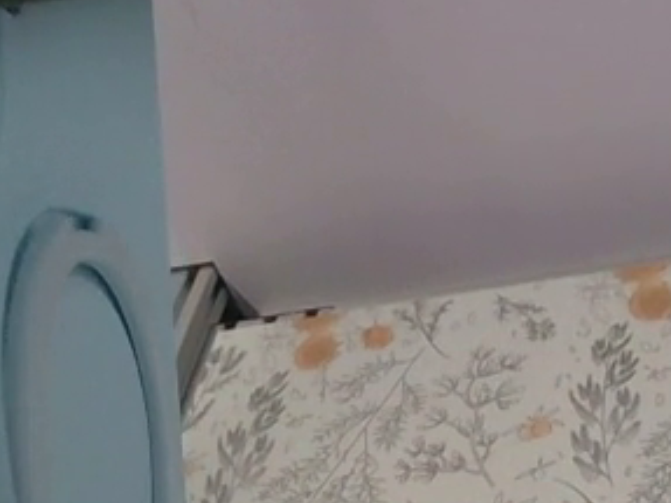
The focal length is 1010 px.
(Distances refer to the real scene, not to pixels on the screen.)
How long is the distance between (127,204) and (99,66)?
17mm

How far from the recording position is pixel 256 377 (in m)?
0.618

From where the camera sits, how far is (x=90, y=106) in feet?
0.411

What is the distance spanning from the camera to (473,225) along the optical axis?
65.4 centimetres

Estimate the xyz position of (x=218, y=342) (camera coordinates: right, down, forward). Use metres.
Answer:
(-0.072, 0.059, 0.659)

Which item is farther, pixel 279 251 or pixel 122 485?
pixel 279 251

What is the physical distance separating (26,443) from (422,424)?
454 mm

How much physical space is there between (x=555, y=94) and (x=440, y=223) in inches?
4.75

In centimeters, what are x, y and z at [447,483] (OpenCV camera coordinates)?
(5.8, 11.7, 50.0)

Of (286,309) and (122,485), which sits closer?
(122,485)

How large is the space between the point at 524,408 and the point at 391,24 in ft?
0.750

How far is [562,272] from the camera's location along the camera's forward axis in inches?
25.98

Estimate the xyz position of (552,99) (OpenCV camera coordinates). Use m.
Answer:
(0.129, -0.089, 0.586)

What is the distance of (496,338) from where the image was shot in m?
0.570

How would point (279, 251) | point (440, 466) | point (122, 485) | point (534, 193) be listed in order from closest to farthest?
point (122, 485) → point (440, 466) → point (534, 193) → point (279, 251)

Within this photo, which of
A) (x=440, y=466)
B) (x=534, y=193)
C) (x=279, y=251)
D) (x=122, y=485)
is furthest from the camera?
(x=279, y=251)

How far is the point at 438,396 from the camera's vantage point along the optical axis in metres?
0.551

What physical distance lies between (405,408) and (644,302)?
0.481ft

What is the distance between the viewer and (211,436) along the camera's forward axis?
0.592 metres

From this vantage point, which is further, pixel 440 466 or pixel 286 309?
pixel 286 309

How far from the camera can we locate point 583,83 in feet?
1.886

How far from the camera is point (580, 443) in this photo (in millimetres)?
489

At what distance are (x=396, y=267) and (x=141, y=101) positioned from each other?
1.811 feet
